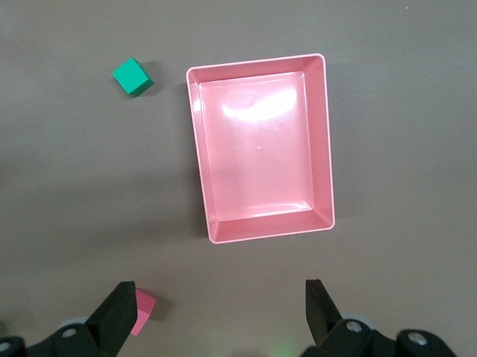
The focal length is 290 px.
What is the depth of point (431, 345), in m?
0.092
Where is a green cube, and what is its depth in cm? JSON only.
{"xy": [131, 74], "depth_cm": 53.2}
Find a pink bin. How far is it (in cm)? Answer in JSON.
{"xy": [261, 111], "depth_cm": 60.0}
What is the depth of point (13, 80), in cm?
57.1
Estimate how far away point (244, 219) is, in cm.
63.9
